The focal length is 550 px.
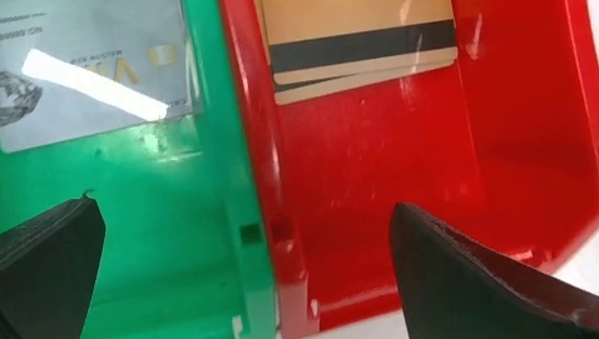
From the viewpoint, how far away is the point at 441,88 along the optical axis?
10.12 inches

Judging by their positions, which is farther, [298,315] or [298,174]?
[298,174]

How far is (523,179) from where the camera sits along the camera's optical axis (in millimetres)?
230

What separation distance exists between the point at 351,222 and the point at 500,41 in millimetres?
100

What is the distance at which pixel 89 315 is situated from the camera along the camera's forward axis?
0.222m

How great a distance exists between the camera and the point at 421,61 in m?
0.252

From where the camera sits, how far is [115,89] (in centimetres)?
23.1

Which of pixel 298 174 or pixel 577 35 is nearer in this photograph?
pixel 577 35

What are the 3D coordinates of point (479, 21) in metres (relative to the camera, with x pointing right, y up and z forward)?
(0.076, 0.063, 0.236)

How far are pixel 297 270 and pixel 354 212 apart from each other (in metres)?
0.084

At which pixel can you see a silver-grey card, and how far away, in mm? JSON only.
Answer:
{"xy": [85, 68], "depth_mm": 228}

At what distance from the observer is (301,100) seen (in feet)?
0.806

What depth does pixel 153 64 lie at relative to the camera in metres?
0.232

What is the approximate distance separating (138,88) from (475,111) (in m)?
0.152

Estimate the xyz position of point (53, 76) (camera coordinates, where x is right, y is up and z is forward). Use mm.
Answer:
(-106, 40, 226)

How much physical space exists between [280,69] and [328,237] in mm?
79

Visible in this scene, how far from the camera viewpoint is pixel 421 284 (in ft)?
0.398

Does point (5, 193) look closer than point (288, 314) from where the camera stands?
No
